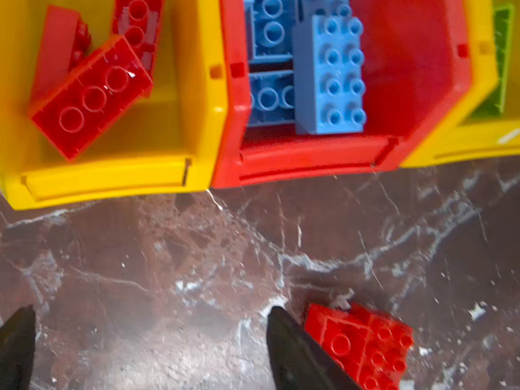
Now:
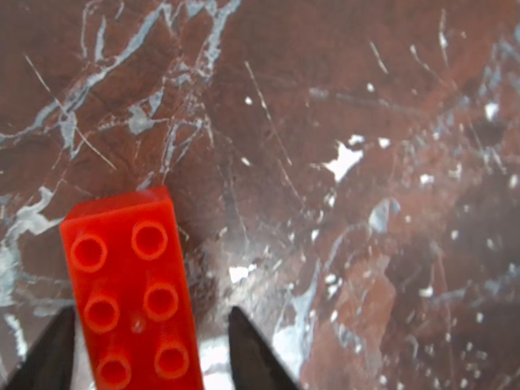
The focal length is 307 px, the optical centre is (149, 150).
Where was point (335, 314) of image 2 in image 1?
[461, 383]
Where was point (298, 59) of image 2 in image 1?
[466, 263]
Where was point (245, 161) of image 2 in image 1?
[436, 300]
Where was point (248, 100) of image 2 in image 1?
[442, 274]
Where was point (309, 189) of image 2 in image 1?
[460, 320]
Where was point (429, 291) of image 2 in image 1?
[504, 383]
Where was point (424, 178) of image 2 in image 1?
[509, 329]
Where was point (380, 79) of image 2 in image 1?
[497, 280]
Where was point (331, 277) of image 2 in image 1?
[462, 364]
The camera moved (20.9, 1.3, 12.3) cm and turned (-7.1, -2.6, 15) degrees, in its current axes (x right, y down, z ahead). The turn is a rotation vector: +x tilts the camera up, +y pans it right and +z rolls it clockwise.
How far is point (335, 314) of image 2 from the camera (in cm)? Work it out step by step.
Match in image 1: (461, 383)
Lens distortion: small, but non-square pixels can throw off triangulation
Estimated depth: about 10.8 cm
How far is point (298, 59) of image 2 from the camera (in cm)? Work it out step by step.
Match in image 1: (466, 263)
Lens distortion: small, but non-square pixels can throw off triangulation
Estimated depth: about 9.9 cm
